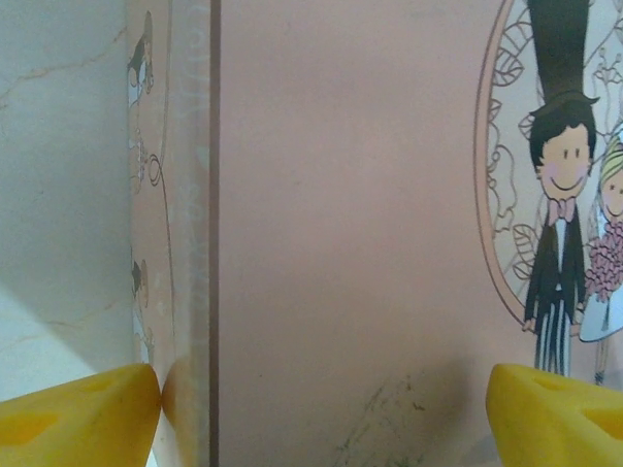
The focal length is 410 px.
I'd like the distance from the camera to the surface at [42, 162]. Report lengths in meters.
approximately 0.118 meters
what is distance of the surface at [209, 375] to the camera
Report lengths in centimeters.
approximately 7.0 centimeters
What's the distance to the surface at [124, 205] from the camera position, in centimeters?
approximately 13.1 centimeters
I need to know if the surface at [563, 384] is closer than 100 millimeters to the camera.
yes
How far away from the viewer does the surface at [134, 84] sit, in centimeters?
approximately 11.3 centimeters
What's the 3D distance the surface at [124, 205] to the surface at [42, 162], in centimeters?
approximately 2.5 centimeters
